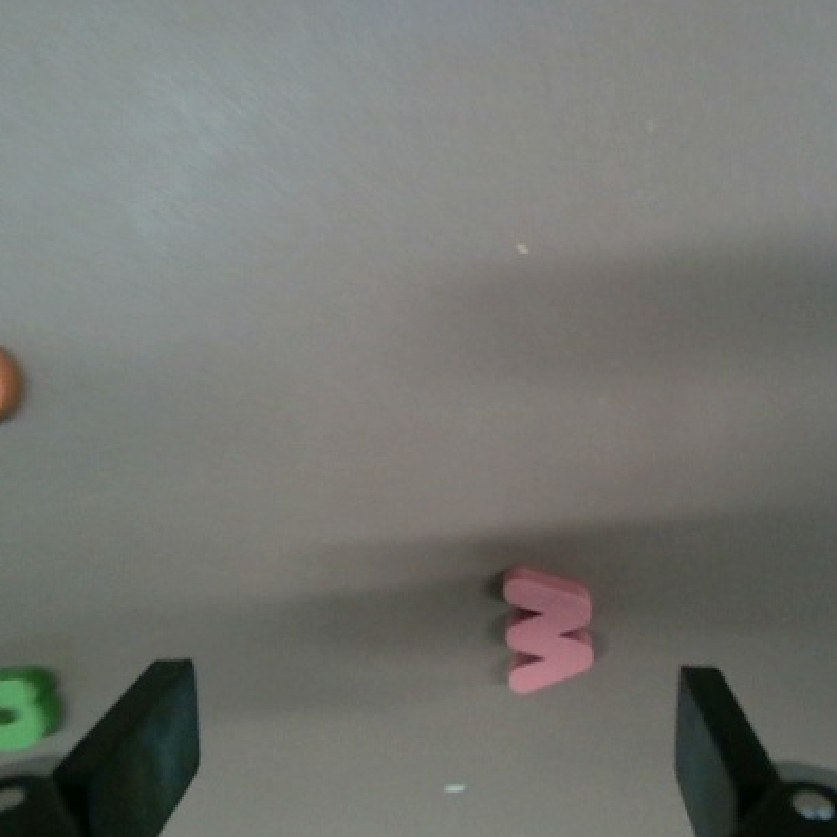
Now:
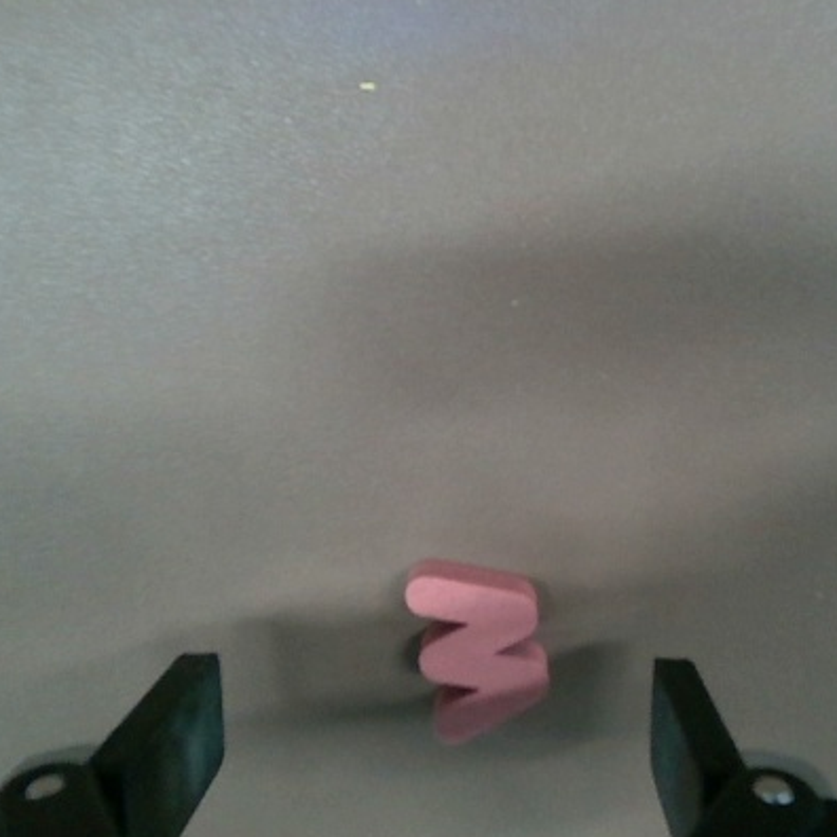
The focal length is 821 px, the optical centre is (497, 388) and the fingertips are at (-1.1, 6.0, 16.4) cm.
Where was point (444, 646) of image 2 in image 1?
[522, 626]
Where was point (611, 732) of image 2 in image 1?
[653, 686]
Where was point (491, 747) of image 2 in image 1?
[551, 696]
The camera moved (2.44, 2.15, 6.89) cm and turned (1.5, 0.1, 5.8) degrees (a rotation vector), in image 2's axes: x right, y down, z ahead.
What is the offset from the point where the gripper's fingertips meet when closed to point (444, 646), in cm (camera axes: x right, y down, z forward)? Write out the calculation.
Same point in image 1: (522, 626)
Lens distortion: small
Without the rotation = (522, 626) rotated by (-1.5, -0.1, -5.8) degrees = (546, 646)
Parallax in x = 546 - 444 = 102 px
Pixels from centre = 546 - 497 = 49 px
Depth = (focal length * move right - pixels from centre * move ahead) / parallax = (821 * 2.44 - 49 * 6.89) / 102 = (2003.24 - 337.61) / 102 = 1665.63 / 102 = 16.3 cm
Right of the camera = (x - centre x) * depth / focal length = (444 - 497) * 16.3 / 821 = -1.1 cm
Down from the camera = (y - centre y) * depth / focal length = (646 - 388) * 16.3 / 821 = 5.1 cm
Offset = (right, down, depth) - fingertips = (-1.1, 5.1, 16.3) - (-1.1, 6.0, 16.4) = (0.0, -0.9, -0.1) cm
Would the fingertips close on that exact spot? yes
